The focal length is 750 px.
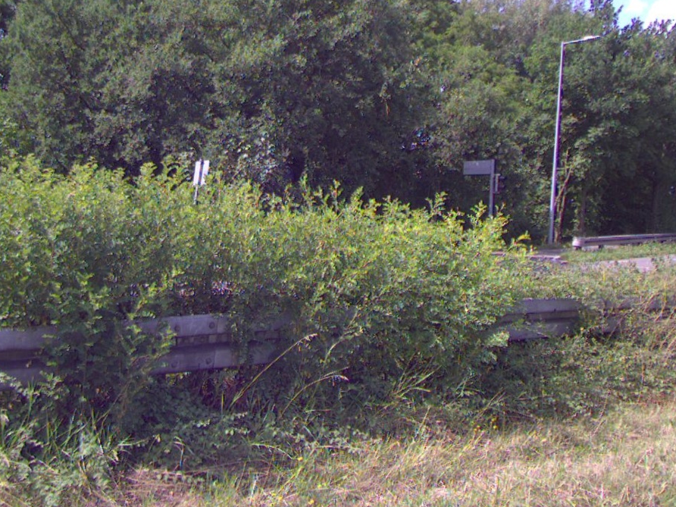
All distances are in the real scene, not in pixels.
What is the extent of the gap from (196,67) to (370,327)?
64.3 feet

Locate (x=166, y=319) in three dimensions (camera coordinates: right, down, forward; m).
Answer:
(-0.90, 0.33, 3.83)

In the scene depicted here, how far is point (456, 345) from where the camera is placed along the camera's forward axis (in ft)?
17.4

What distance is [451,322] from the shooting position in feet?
16.2

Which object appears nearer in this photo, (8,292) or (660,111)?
(8,292)

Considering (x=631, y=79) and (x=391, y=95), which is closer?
(x=391, y=95)

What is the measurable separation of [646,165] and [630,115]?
40.2 feet

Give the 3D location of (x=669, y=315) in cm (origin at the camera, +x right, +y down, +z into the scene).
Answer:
(251, 45, 637)

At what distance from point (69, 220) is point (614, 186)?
49.9 metres

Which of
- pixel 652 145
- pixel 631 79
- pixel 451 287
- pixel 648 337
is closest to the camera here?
pixel 451 287

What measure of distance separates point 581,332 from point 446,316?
214 centimetres

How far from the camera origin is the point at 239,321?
4181mm

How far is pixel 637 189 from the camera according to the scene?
2074 inches

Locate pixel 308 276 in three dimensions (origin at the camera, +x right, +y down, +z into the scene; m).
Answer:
(-0.19, 0.13, 4.61)

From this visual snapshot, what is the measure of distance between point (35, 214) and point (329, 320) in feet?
5.83

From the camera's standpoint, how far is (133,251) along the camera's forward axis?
370cm

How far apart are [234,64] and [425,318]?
53.8ft

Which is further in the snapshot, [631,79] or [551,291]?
[631,79]

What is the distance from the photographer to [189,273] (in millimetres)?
4155

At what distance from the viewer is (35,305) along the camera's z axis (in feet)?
10.8

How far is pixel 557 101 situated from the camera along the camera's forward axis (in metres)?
35.7

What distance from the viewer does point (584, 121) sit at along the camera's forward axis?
117 feet

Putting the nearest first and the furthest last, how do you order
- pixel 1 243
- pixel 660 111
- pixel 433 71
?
pixel 1 243
pixel 433 71
pixel 660 111
